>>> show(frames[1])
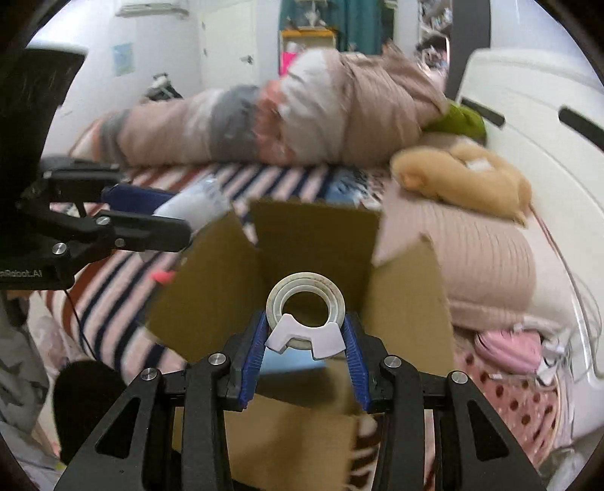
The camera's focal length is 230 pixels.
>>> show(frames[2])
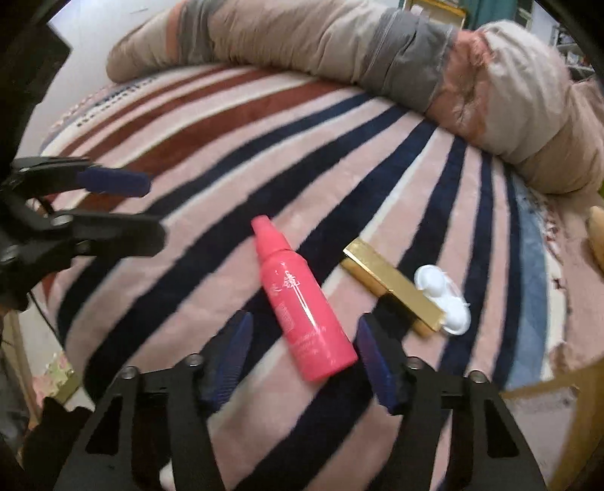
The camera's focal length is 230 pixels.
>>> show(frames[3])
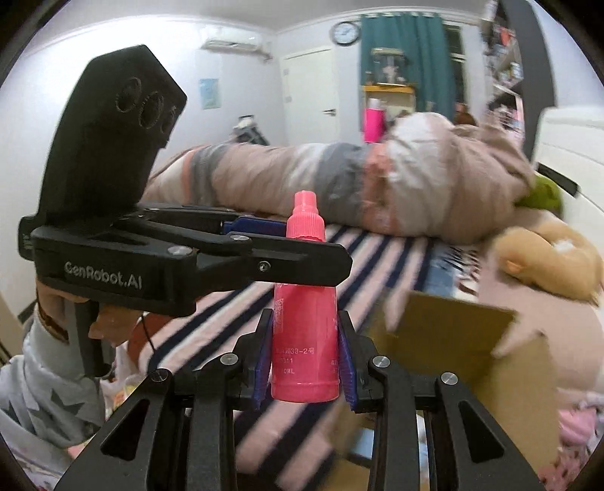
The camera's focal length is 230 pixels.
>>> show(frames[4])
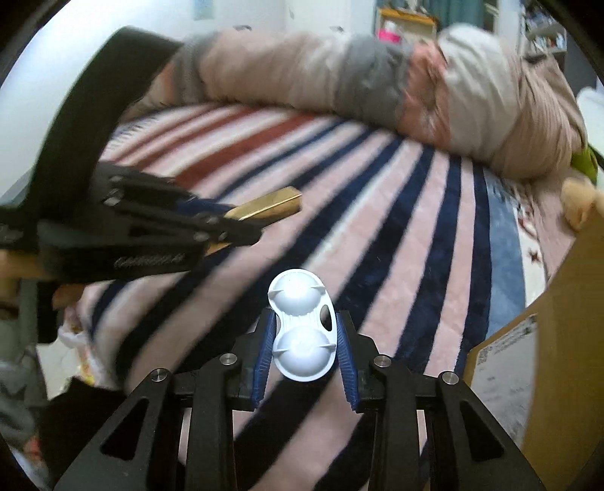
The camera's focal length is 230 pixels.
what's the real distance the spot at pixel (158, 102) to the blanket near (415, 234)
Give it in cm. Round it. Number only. 84
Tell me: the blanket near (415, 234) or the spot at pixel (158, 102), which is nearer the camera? blanket near (415, 234)
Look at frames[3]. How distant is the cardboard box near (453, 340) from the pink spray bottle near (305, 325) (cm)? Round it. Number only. 20
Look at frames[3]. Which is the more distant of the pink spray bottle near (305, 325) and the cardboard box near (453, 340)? cardboard box
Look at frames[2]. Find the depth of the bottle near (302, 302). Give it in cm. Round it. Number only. 13
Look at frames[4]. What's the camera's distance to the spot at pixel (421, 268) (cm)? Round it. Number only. 24
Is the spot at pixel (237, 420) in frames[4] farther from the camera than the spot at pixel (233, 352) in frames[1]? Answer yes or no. yes
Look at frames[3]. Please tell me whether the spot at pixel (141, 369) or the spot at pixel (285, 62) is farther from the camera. spot at pixel (285, 62)
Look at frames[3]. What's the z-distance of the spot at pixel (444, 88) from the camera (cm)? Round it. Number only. 174
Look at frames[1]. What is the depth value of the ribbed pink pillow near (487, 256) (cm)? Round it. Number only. 24
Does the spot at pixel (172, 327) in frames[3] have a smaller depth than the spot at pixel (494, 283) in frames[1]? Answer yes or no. no
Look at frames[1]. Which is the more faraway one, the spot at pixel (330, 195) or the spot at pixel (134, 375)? spot at pixel (330, 195)
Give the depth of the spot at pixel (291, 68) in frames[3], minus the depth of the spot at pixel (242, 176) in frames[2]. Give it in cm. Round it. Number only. 244
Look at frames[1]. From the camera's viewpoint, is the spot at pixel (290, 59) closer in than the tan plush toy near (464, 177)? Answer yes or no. no
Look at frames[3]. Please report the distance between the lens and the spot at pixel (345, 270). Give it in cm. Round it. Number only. 9
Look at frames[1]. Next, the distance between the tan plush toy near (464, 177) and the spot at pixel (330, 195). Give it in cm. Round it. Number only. 30
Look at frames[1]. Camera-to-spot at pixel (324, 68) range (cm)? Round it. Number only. 42
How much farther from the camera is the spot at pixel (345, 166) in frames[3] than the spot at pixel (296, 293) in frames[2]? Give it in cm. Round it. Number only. 50
